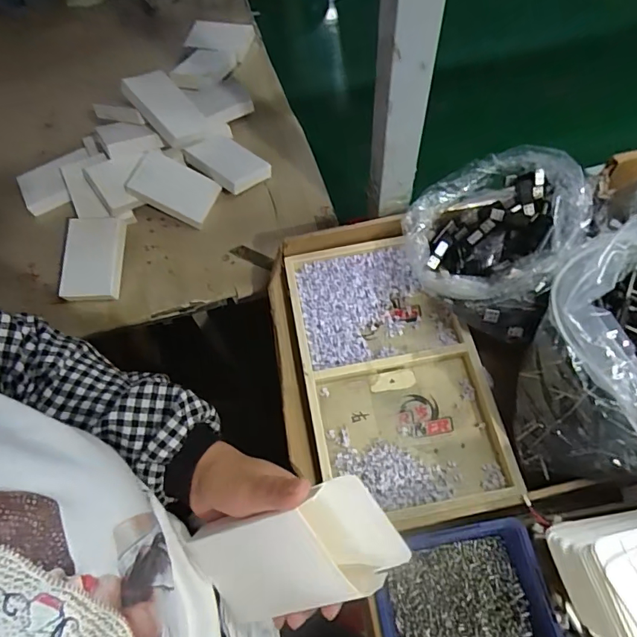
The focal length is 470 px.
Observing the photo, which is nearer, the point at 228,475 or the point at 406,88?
the point at 228,475

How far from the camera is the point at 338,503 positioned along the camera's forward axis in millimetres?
283

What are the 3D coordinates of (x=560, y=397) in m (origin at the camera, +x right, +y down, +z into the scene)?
(0.214, 0.070, 0.412)

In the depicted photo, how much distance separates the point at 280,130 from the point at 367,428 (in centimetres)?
50.0

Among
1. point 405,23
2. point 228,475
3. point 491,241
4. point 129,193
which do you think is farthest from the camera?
point 129,193

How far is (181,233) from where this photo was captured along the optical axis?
674mm

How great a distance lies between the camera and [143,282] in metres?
0.646

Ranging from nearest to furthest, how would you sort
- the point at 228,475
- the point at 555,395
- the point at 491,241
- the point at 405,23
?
the point at 228,475 → the point at 405,23 → the point at 555,395 → the point at 491,241

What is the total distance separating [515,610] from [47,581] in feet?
1.244

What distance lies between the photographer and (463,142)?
1044 mm

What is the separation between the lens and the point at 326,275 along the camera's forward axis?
587 millimetres

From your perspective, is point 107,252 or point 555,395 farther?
point 107,252

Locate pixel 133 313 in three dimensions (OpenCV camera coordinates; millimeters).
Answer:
(-244, -6, 616)

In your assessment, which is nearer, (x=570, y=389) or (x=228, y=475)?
(x=228, y=475)

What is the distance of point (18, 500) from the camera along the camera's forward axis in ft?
0.672

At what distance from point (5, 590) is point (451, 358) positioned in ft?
1.479

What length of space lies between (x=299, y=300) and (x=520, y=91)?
0.685 metres

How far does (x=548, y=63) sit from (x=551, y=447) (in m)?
0.756

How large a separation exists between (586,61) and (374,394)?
0.764 meters

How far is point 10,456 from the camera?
0.219 m

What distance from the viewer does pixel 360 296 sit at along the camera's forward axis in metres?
0.578

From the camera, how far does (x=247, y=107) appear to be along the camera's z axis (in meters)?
0.727

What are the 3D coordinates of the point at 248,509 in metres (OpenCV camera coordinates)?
(-0.045, 0.122, 0.298)
